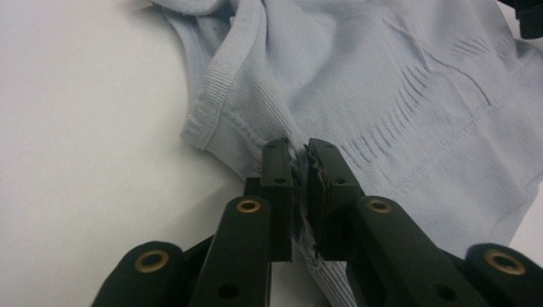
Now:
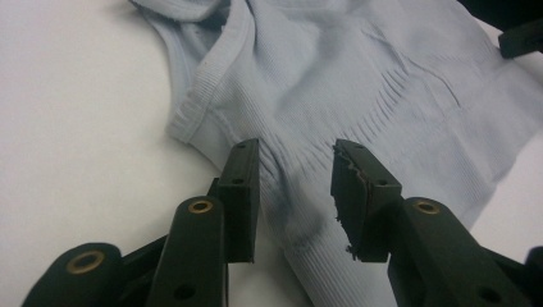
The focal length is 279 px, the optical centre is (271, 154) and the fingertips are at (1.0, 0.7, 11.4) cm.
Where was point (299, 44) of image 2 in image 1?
[313, 37]
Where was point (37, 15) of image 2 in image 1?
[54, 14]
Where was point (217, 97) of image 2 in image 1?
[232, 98]
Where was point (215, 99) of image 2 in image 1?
[230, 99]
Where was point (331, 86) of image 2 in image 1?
[348, 83]
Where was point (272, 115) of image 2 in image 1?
[289, 115]
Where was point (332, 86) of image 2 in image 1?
[349, 83]
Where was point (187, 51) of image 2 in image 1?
[205, 50]
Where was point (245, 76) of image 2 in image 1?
[260, 72]
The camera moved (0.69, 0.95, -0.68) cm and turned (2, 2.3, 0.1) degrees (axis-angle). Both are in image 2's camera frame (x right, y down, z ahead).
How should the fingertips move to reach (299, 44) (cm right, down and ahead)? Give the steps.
Same point in image 1: (313, 37)
Lens distortion: small
Corrected for the turn = (313, 37) rotated by (-2, -2.3, -0.1) degrees = (301, 49)
Shift in y = 49 - 44 = 5 px, too small to triangulate
Depth ≈ 20.7 cm
Right of the camera = (x - centre x) × depth / focal length = (299 - 271) × 20.7 / 279 = 2.1 cm
Down from the camera = (y - centre y) × depth / focal length = (44 - 154) × 20.7 / 279 = -8.2 cm
From the fingertips = (right, down, depth) - fingertips = (2.1, -8.2, 20.7) - (1.0, 0.7, 11.4) = (1.1, -8.9, 9.3) cm
Is that point where the fingertips would close? no
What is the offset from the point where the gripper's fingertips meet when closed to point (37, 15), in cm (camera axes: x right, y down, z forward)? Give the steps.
Same point in image 1: (54, 14)
Lens distortion: small
Corrected for the turn = (54, 14) rotated by (-2, -2.3, -0.1) degrees = (39, 22)
Shift in y = 22 - 15 = 7 px, too small to triangulate
Depth ≈ 21.0 cm
Right of the camera ≈ -17.8 cm
Down from the camera ≈ -10.5 cm
From the fingertips = (right, down, depth) - fingertips = (-17.8, -10.5, 21.0) - (1.0, 0.7, 11.4) = (-18.8, -11.2, 9.6) cm
Is that point where the fingertips would close? no
